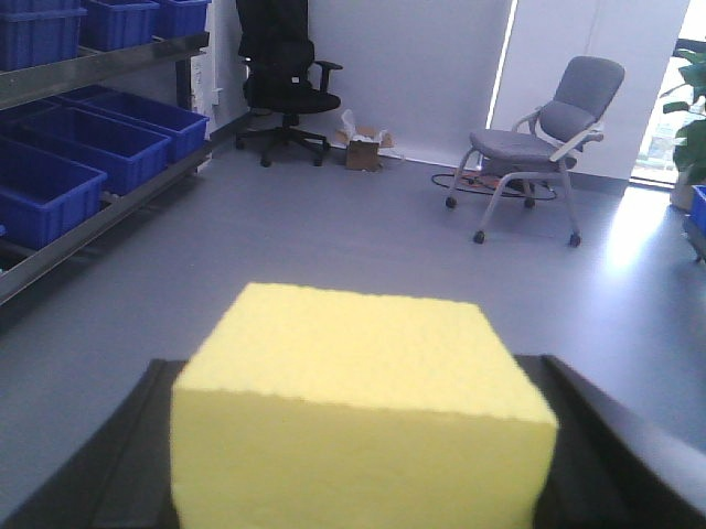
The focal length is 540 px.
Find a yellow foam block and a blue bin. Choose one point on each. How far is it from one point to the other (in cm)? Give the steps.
Yellow foam block: pixel (332, 410), depth ~ 7.4 cm
Blue bin: pixel (47, 206), depth ~ 164.3 cm
Difference across the image ~ 92.5 cm
Depth difference = 164.3 - 7.4 = 156.9 cm
Total distance = sqrt(difference across the image**2 + depth difference**2) = sqrt(92.5**2 + 156.9**2) = 182.1 cm
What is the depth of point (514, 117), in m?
3.34
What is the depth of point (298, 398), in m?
0.07
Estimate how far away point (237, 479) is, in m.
0.08
